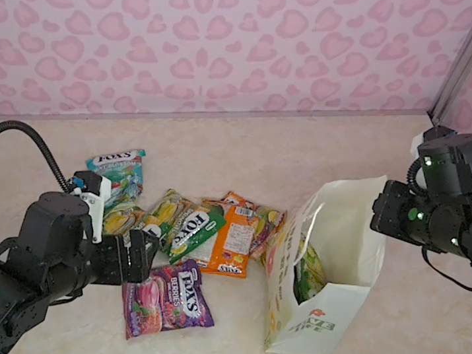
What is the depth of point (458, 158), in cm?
48.0
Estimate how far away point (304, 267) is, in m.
0.84
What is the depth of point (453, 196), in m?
0.50
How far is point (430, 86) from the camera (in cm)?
121.3
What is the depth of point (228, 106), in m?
1.25
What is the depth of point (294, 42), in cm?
111.6
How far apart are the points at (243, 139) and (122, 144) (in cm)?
29.1
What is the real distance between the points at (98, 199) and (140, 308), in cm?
32.4
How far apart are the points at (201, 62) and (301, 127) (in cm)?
29.8
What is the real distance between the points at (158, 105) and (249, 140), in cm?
24.5
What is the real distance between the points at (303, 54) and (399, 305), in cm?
56.9
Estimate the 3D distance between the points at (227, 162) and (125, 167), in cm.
23.8
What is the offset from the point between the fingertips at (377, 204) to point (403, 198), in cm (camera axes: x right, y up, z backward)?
-0.9, 1.7, 10.1
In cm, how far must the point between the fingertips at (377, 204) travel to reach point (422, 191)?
10.3
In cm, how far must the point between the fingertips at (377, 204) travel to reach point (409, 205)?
11.6
